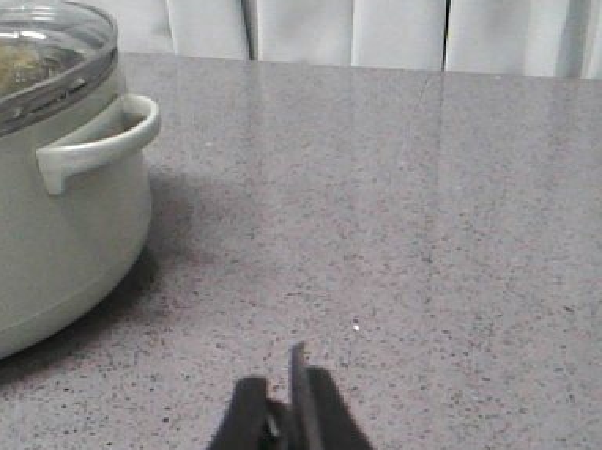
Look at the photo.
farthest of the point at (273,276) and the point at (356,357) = point at (273,276)
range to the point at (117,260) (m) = 0.424
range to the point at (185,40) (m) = 0.818
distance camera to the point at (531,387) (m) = 0.387
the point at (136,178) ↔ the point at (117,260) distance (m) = 0.047
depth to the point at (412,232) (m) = 0.513
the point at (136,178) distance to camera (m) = 0.430
